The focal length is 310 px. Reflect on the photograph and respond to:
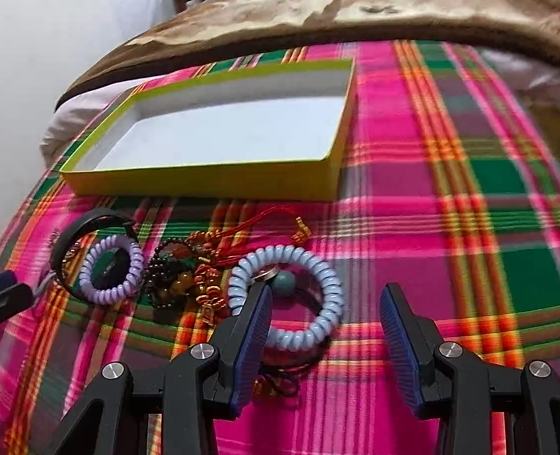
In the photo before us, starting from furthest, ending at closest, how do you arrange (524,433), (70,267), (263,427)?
(70,267), (263,427), (524,433)

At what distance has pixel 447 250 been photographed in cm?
14.4

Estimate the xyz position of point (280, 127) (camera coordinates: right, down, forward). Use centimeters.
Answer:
(-0.1, -8.3, 25.0)

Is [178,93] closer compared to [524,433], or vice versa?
[524,433]

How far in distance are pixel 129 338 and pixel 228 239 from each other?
0.087 meters

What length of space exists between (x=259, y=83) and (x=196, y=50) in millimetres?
372

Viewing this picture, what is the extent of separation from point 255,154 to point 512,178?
188 millimetres

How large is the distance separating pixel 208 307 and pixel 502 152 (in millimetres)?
216

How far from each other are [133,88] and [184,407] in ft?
1.774

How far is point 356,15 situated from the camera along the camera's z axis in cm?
66.7

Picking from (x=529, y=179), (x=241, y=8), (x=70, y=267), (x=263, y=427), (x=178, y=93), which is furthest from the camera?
(x=241, y=8)

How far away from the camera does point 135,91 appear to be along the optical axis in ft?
1.439

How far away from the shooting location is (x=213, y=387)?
0.072 metres

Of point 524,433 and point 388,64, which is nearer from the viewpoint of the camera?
point 524,433

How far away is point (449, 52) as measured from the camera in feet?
0.934

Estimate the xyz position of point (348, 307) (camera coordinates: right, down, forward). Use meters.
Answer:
(0.032, 0.038, 0.142)

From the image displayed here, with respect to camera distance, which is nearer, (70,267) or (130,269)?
(130,269)

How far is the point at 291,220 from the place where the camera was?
18.3 centimetres

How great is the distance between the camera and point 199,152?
0.256 m

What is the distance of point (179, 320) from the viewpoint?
0.159 meters

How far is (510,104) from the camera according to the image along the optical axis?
20.4cm

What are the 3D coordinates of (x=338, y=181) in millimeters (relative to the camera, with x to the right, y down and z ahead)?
(37, -29, 194)

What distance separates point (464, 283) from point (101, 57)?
205.4cm
